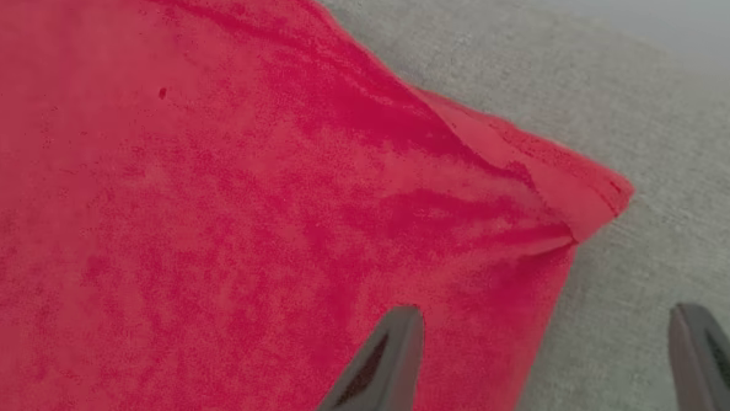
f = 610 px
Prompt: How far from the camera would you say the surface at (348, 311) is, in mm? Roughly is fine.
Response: 173 mm

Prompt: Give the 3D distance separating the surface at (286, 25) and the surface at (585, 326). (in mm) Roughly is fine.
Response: 142 mm

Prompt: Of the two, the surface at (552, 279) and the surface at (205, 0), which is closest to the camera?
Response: the surface at (552, 279)

